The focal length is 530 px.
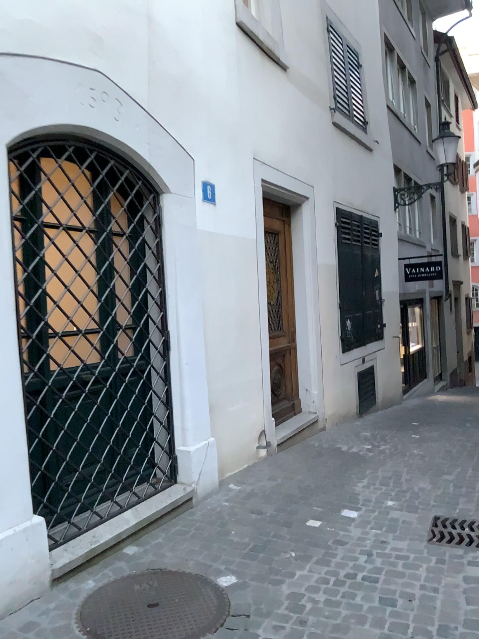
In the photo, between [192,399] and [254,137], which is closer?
[192,399]

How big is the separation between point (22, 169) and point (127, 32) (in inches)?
47.0

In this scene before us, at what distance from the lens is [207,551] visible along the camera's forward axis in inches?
124

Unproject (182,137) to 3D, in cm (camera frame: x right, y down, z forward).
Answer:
(-42, -131, 398)

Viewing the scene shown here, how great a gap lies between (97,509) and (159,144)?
2.46 m

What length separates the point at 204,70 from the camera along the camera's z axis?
426cm

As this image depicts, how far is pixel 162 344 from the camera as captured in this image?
3.77 metres

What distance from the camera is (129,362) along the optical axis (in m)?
3.58

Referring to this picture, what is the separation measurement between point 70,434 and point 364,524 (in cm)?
198

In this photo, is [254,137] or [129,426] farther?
[254,137]

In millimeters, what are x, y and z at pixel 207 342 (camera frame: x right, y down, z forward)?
(-255, 240, 4348)

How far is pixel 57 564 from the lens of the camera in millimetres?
2770

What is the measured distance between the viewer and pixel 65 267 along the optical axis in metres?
3.17

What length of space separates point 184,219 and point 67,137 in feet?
3.58

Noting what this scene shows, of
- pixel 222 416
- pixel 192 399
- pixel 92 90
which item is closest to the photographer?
pixel 92 90

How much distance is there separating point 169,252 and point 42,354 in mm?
1193

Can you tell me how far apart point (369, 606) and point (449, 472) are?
235cm

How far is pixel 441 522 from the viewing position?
11.6 ft

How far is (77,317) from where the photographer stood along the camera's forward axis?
327cm

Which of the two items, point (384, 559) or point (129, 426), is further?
point (129, 426)

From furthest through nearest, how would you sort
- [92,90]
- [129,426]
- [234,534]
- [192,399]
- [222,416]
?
[222,416] > [192,399] > [129,426] > [234,534] > [92,90]

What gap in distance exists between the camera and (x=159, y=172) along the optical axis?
12.3 ft

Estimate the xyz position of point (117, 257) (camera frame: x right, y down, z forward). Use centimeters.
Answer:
(-80, -36, 352)
